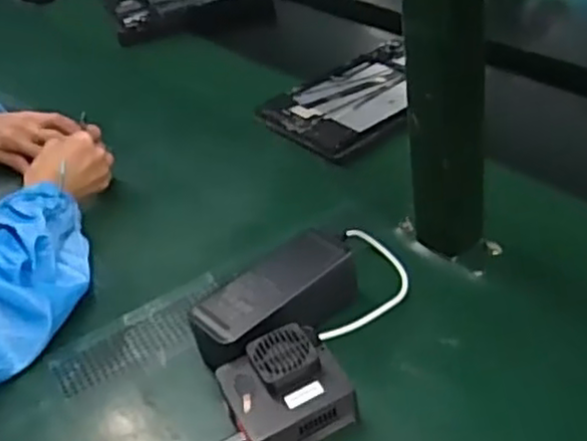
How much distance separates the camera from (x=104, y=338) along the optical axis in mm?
598

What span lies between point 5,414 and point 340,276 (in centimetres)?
26.6

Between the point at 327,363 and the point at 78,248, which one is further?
the point at 78,248

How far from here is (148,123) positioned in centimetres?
90.5

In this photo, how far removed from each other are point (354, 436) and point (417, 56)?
0.887ft

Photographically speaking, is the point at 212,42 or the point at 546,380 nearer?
the point at 546,380

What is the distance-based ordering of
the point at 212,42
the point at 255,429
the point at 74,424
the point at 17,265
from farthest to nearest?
the point at 212,42 → the point at 17,265 → the point at 74,424 → the point at 255,429

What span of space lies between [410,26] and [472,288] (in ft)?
0.70

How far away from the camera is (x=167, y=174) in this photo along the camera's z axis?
80.1 cm

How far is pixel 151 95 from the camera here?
96.8 cm

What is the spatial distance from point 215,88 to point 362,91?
0.719 ft

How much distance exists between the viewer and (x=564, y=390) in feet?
1.60

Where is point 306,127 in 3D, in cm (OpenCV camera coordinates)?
(1.5, -10.6, 79.4)

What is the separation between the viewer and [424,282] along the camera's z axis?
1.886ft

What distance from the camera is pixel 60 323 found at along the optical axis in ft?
1.95

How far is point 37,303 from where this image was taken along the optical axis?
1.886 ft

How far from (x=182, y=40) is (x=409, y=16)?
0.67 metres

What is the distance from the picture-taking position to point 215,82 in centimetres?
97.2

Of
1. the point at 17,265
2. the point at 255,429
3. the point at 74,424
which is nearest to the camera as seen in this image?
the point at 255,429

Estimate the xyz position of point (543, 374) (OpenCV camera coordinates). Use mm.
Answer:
(183, 113, 500)

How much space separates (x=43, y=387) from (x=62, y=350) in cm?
3.7

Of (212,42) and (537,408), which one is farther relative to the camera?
(212,42)

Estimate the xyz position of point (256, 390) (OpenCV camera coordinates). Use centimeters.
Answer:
(-2.4, 11.4, 48.1)
